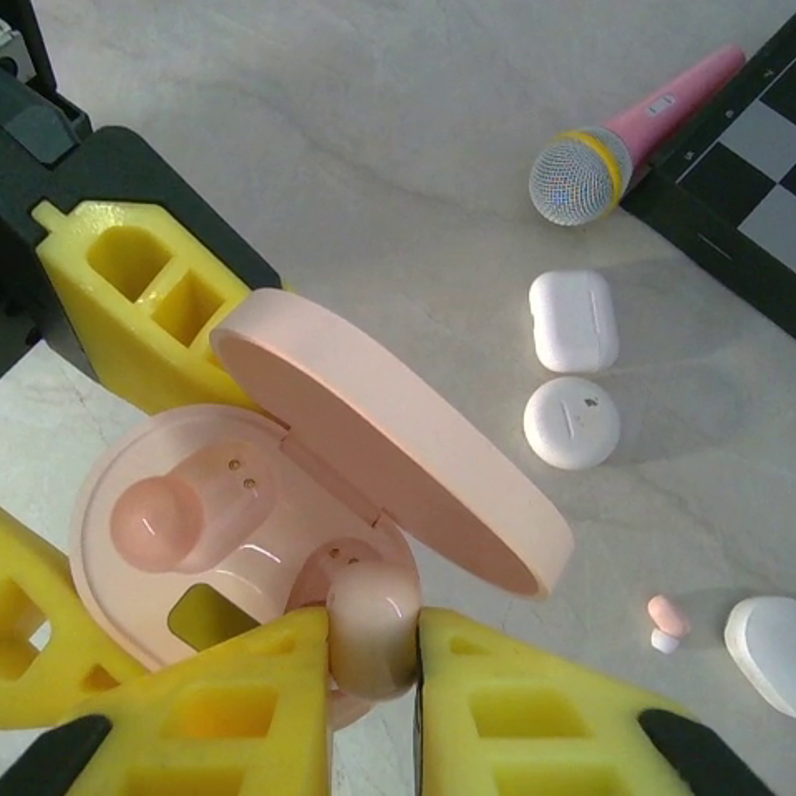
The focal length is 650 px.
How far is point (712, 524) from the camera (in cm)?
34.1
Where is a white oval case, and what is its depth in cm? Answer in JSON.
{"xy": [791, 660], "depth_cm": 29.8}
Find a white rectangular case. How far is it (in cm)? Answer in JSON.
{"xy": [572, 319], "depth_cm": 35.1}
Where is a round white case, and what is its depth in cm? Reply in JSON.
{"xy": [571, 422], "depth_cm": 33.4}
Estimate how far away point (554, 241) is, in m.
0.388
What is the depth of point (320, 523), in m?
0.103
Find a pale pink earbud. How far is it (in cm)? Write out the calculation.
Pixel: (373, 617)
Edge pixels: (373, 563), (373, 700)
Size in pixels = 700 - 563 = 137 px
Actual size ≈ 1.9 cm
Distance from the camera = focal length · actual size / size in pixels = 650 · 1.9 / 137 = 9.0 cm
